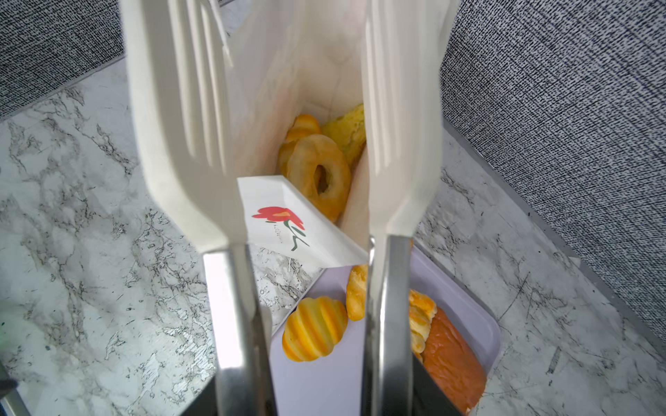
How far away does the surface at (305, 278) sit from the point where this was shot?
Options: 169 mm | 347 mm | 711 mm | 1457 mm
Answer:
347 mm
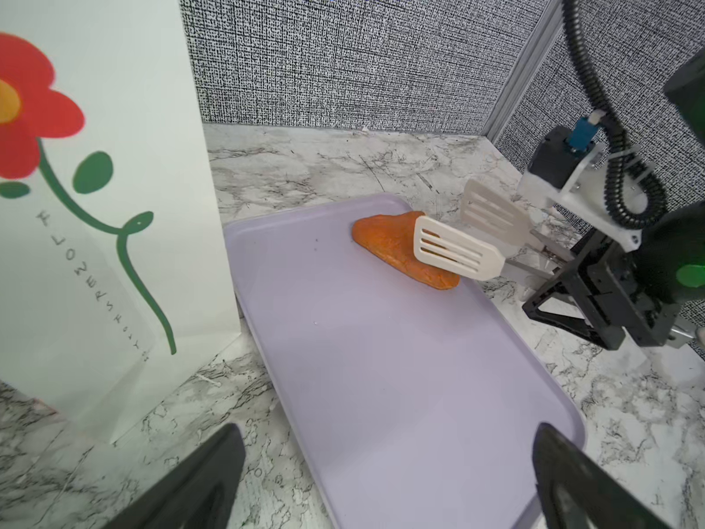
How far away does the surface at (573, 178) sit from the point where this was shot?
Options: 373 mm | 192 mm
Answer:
192 mm
